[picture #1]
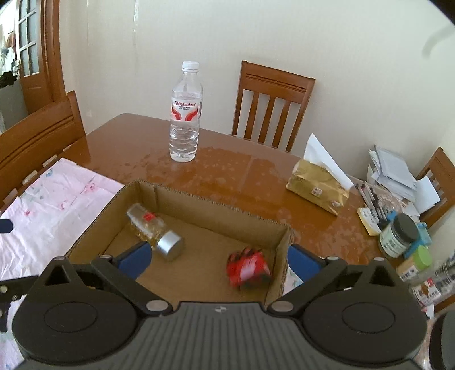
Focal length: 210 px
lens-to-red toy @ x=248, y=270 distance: 25 centimetres
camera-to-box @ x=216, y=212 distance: 31 centimetres
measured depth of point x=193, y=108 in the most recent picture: 39 centimetres
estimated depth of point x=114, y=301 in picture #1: 5 centimetres
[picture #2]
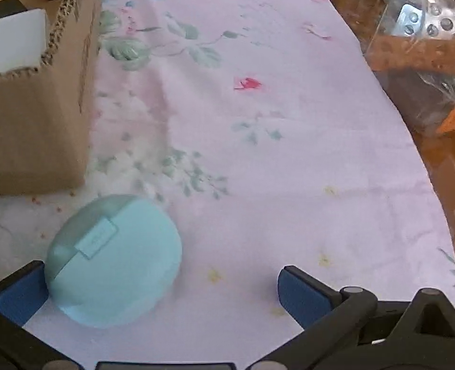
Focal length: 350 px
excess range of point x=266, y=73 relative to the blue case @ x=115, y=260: 11 centimetres
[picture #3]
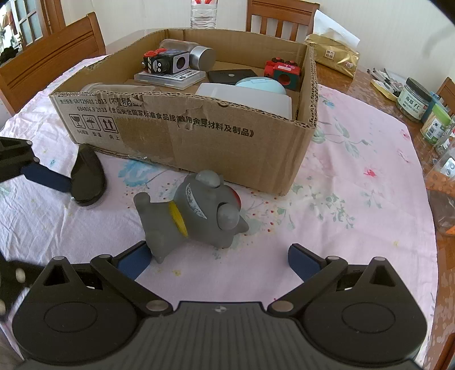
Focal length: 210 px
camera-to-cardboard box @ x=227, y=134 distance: 13 centimetres
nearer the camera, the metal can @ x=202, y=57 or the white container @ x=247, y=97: the white container
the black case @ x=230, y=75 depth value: 25 centimetres
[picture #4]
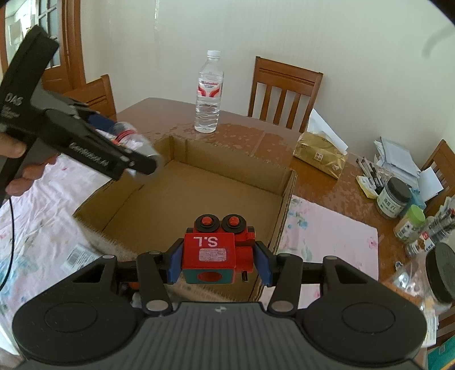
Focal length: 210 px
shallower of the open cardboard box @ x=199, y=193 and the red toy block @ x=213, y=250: the red toy block
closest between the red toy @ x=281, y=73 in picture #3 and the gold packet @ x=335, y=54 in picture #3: the red toy
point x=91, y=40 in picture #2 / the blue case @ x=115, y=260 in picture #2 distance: 13 centimetres
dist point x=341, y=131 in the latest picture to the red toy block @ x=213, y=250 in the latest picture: 130 centimetres
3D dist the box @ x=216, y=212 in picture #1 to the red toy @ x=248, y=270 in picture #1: 10 centimetres
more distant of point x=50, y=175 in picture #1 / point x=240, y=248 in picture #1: point x=50, y=175 in picture #1
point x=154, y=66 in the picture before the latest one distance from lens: 23 centimetres
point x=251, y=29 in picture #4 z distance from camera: 91 centimetres
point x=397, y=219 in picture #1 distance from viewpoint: 31 centimetres
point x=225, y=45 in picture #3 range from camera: 28 centimetres
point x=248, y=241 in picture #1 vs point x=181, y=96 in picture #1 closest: point x=248, y=241 in picture #1
